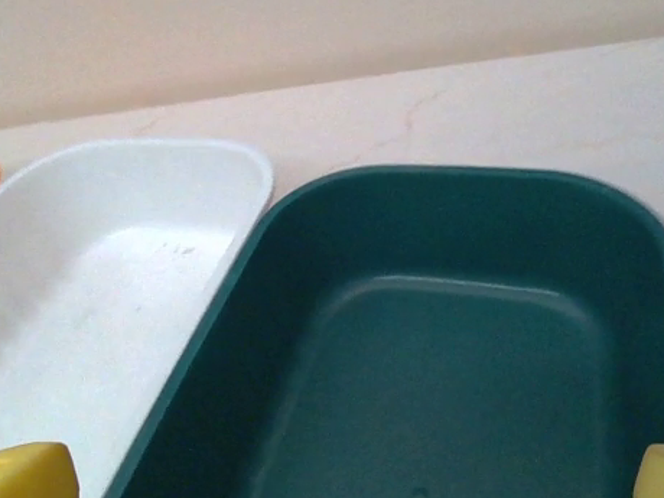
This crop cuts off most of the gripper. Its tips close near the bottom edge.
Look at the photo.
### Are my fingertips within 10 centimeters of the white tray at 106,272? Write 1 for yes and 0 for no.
0

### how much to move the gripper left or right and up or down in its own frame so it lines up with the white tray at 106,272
14.9 centimeters to the left and 8.0 centimeters down

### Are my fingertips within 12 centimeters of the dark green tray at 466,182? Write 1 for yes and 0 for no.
0

